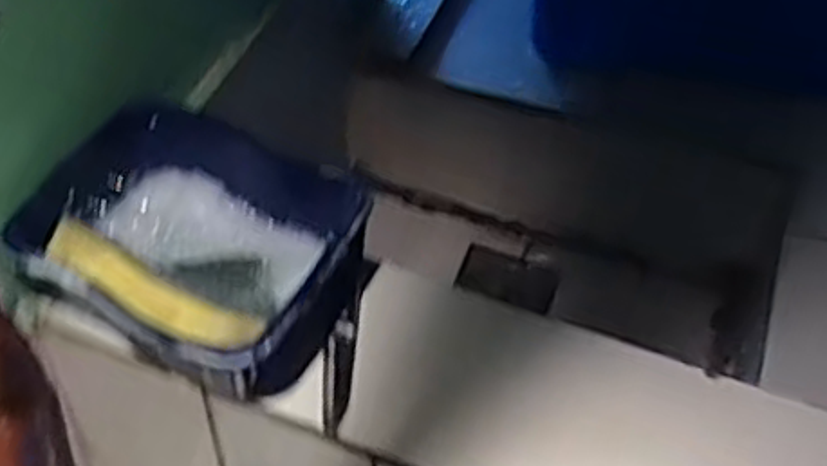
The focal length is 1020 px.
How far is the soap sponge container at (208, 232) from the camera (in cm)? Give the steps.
Opposite edges: (55, 167), (340, 316)
True size ≈ 20.8 cm
Size in pixels = sqrt((340 - 55)^2 + (316 - 167)^2) = 322 px
Depth = focal length * true size / size in pixels = 1020 * 20.8 / 322 = 65.9 cm
